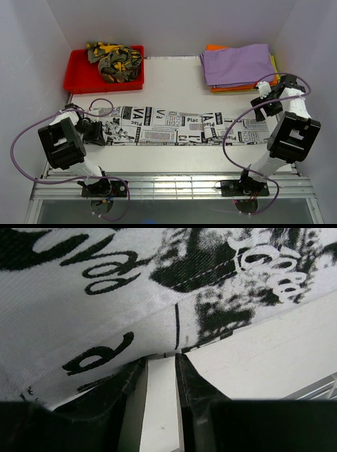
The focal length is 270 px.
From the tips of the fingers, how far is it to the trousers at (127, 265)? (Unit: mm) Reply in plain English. It measures 62 millimeters.
